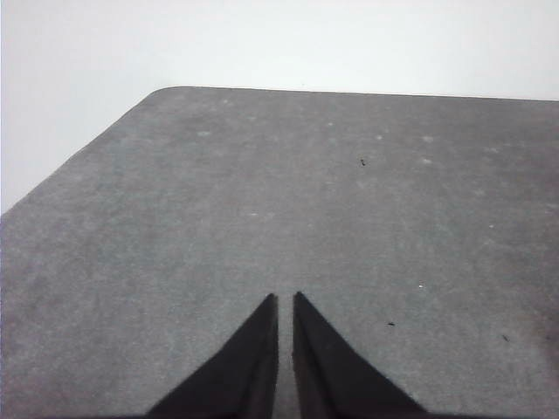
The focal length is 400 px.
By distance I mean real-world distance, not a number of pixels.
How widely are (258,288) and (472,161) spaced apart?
1.102ft

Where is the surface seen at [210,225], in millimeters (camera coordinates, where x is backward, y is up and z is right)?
(-358, -14, -68)

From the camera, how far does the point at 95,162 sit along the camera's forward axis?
46.0cm

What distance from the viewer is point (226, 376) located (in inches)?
3.06

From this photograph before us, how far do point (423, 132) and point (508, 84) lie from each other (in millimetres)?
252

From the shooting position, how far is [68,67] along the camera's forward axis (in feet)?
2.289

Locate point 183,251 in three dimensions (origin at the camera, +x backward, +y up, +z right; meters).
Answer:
(-0.326, -0.034, -0.084)

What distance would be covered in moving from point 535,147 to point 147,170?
19.34 inches

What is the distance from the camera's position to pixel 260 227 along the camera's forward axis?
358 mm

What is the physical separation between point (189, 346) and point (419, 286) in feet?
0.558

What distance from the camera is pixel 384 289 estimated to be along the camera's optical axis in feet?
0.967

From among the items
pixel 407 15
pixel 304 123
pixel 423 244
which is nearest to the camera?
pixel 423 244

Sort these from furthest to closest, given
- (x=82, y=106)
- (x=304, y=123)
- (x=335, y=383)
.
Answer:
(x=82, y=106)
(x=304, y=123)
(x=335, y=383)

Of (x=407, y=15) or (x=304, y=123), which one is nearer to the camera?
(x=304, y=123)

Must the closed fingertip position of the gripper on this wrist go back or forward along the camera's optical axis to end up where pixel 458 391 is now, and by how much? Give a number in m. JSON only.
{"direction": "forward", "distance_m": 0.104}

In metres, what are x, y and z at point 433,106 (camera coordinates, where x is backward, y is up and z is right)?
(-0.657, 0.170, 0.243)

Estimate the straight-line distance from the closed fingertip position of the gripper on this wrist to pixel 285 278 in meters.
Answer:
0.181

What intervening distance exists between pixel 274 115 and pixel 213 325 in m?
0.413

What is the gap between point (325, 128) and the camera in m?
0.567

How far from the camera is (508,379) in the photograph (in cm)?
23.4

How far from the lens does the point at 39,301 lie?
0.912 ft

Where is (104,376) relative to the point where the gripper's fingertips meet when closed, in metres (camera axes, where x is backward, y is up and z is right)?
(-0.107, -0.067, -0.106)

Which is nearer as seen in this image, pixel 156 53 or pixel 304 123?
pixel 304 123

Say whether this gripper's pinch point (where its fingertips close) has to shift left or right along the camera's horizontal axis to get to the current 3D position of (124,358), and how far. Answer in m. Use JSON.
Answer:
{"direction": "left", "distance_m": 0.098}

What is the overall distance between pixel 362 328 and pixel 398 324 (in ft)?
0.082

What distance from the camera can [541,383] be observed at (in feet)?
0.762

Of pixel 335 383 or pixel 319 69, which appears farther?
pixel 319 69
